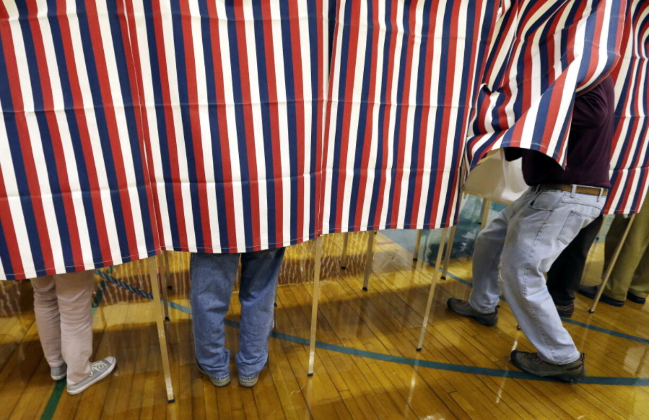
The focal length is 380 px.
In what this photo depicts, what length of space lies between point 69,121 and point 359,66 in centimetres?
96

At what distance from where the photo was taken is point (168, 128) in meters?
1.21

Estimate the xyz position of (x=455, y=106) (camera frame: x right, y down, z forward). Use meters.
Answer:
(0.54, -0.42, 1.55)

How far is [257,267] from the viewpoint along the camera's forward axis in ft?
4.89

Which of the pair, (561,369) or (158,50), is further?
(561,369)

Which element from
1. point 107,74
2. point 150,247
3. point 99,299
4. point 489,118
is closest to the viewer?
point 107,74

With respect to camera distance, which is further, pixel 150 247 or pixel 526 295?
pixel 526 295

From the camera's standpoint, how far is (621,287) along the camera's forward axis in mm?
2494

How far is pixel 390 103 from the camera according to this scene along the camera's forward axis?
58.2 inches

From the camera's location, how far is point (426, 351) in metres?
1.91

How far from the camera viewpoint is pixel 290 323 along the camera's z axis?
2076 millimetres

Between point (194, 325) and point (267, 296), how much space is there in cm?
31

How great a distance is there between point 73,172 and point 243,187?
1.69 ft

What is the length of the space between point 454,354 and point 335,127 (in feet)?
4.27

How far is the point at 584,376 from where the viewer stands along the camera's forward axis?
1.78 meters

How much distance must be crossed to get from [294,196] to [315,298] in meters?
0.49

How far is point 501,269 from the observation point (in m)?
1.75

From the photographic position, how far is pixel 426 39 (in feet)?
4.73

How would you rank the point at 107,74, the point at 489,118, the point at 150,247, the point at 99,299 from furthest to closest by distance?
the point at 99,299, the point at 489,118, the point at 150,247, the point at 107,74

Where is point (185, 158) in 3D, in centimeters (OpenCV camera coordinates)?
(-46, -17, 124)

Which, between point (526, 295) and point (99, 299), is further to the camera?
point (99, 299)

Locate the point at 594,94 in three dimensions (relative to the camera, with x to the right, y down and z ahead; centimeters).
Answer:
(105, -45, 146)

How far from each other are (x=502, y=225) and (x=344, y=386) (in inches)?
46.2
